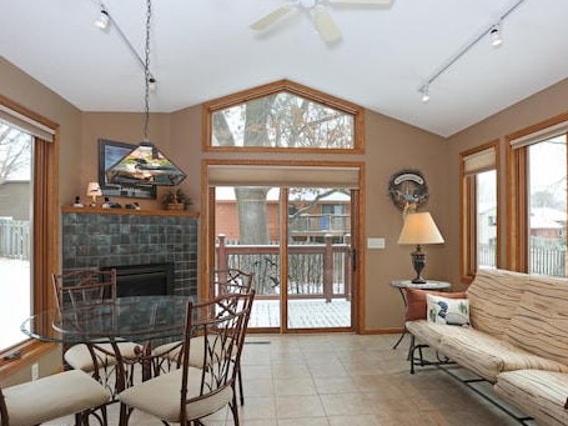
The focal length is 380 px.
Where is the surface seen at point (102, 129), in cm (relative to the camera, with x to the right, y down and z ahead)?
(-202, -93, 430)

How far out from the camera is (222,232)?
15.7 ft

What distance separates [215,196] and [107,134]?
1.38m

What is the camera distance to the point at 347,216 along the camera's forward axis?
4847mm

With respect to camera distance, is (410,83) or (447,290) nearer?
(410,83)

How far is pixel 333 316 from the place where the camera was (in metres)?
4.88

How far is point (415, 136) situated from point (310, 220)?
5.60ft

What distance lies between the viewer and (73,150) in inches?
158

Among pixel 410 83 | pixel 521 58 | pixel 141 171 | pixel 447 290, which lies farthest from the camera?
pixel 447 290

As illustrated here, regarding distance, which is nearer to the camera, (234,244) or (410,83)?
(410,83)

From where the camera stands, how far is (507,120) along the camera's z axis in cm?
374

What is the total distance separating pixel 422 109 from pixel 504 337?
2.57 m

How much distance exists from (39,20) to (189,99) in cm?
187

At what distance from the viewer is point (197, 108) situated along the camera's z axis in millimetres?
4640

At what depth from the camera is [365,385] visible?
10.5ft

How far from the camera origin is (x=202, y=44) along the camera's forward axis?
335cm

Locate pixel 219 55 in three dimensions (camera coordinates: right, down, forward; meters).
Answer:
(-0.61, -1.47, 3.61)

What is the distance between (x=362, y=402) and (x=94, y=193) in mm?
3176

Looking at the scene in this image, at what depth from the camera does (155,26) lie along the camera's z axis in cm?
300

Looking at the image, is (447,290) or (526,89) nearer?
(526,89)

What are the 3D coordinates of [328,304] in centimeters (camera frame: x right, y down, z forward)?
(59, 119, 490)

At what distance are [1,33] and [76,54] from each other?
1.83ft

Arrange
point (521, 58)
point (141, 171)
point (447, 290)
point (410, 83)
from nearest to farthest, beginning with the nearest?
point (141, 171), point (521, 58), point (410, 83), point (447, 290)
